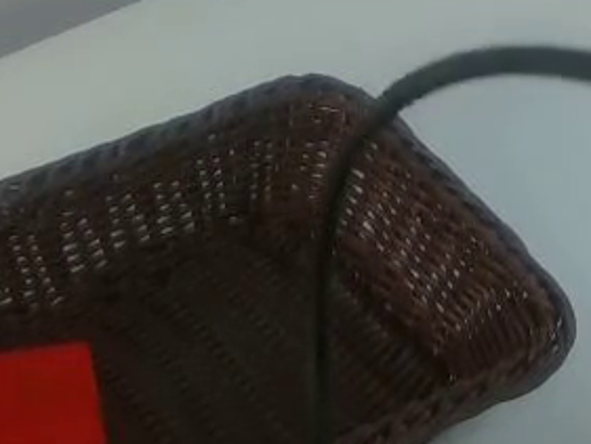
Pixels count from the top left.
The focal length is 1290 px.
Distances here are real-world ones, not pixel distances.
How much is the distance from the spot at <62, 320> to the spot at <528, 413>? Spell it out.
two hundred nine millimetres
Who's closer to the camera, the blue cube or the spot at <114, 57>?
can't see any blue cube
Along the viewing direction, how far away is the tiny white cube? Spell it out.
no tiny white cube in this image
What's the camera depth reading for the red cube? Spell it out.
four hundred sixty millimetres
